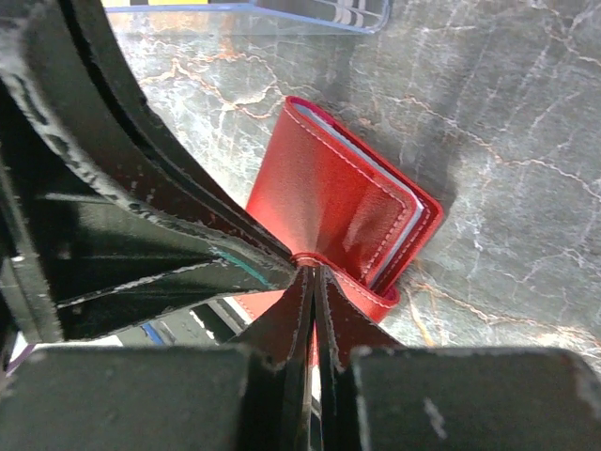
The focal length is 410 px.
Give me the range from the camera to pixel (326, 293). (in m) 0.111
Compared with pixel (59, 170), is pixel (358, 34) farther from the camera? yes
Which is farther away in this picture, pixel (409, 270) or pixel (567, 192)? pixel (409, 270)
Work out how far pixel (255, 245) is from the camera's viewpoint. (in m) 0.135
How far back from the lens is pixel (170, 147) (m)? 0.116
